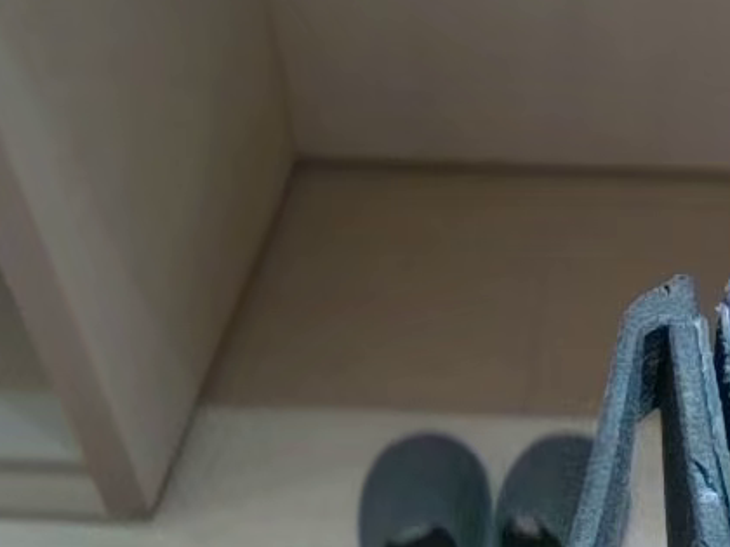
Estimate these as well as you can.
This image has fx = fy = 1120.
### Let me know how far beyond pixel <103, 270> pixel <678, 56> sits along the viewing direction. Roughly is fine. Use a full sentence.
Measured from the camera, pixel <678, 56> sits behind pixel <103, 270> by 27 centimetres.

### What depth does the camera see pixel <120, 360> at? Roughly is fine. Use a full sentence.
The camera sees pixel <120, 360> at a depth of 92 centimetres.

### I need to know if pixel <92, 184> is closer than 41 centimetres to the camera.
No.

